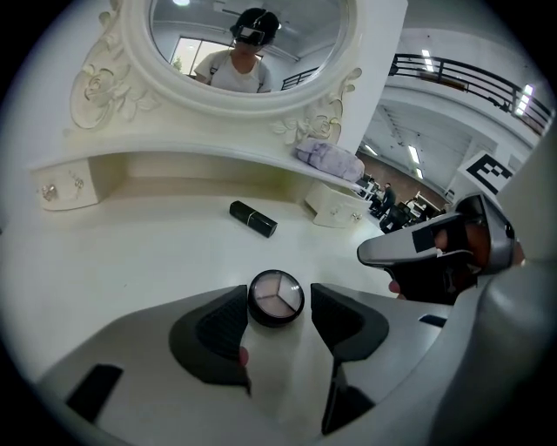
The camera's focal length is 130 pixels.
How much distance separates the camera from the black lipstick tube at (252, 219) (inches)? 7.0 inches
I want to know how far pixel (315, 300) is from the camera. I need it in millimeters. 87 millimeters
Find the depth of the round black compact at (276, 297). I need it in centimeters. 9.8 centimeters
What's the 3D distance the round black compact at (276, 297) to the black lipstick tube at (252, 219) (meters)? 0.109 meters
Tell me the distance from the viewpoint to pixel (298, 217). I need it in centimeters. 25.7 centimeters
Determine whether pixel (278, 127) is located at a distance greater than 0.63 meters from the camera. no
